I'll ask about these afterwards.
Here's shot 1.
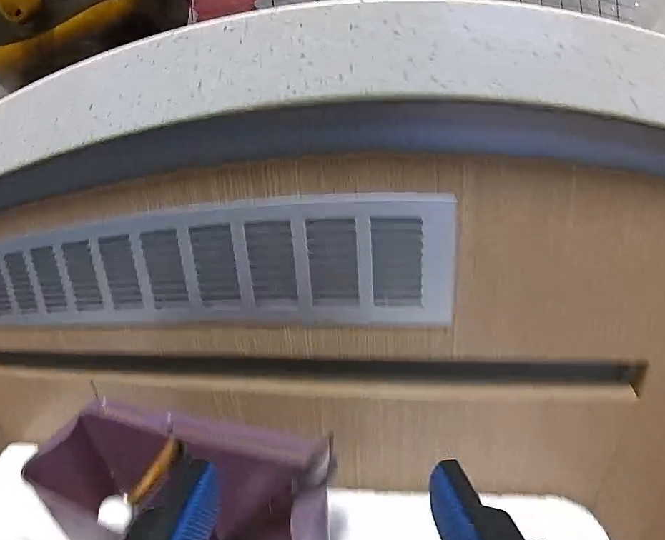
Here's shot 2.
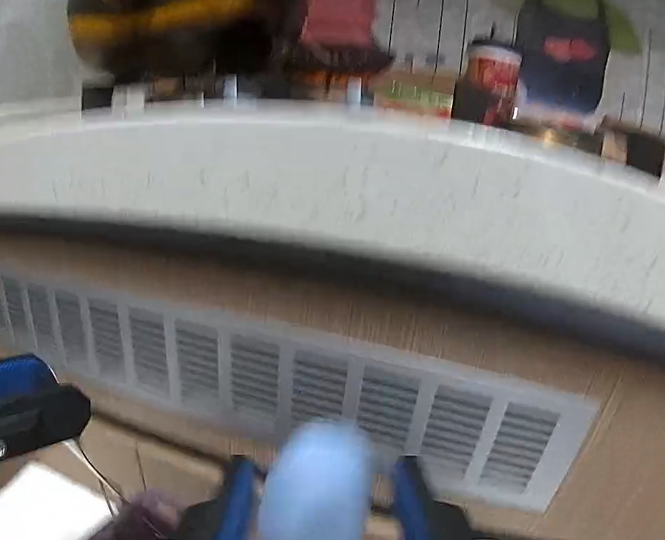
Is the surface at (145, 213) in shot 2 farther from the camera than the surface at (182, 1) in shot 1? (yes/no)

No

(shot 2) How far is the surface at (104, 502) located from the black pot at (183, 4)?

19.6 inches

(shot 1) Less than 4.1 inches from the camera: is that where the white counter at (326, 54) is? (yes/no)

No

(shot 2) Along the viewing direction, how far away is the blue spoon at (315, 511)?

4.9 inches

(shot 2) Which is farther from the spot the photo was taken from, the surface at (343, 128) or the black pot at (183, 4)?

The black pot at (183, 4)

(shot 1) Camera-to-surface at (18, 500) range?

11.7 inches

